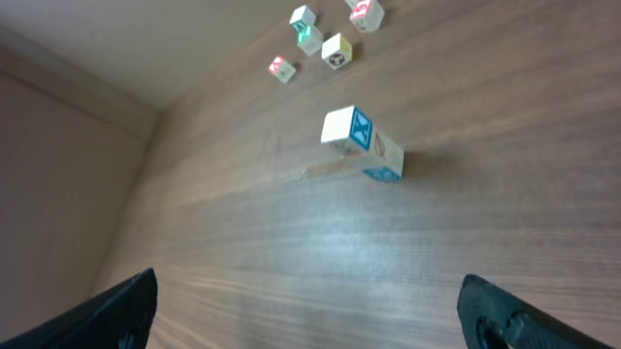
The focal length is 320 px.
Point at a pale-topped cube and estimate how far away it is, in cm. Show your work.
Pixel: (337, 53)
Edges: (327, 39), (345, 63)
Size in the image = √((345 − 327)² + (63 − 39)²) = 30 px
Physical size ≈ 4.0 cm
Distance = focal length × physical size ÷ size in the image = 320 × 4.0 ÷ 30 = 42.7 cm
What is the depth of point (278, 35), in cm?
61.7
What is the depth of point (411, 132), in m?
0.316
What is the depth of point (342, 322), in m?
0.290
